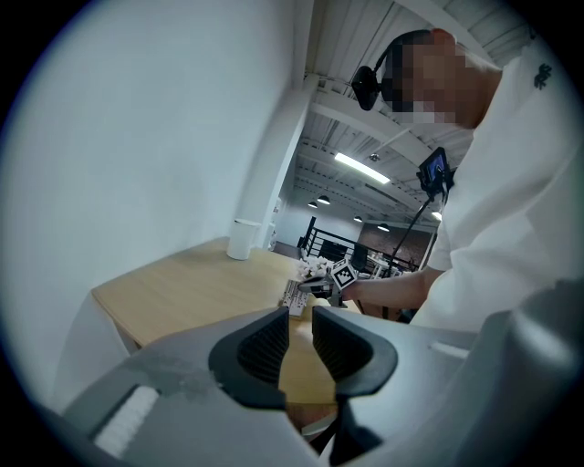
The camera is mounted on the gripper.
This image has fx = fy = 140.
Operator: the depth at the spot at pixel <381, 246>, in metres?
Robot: Around 4.22 meters.
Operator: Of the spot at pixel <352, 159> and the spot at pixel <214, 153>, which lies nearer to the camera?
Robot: The spot at pixel <214, 153>.
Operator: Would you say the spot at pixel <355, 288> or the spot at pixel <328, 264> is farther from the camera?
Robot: The spot at pixel <328, 264>.
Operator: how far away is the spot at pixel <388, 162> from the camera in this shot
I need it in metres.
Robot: Around 2.41 meters.
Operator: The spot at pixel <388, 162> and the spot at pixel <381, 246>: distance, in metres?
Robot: Around 2.81 meters.
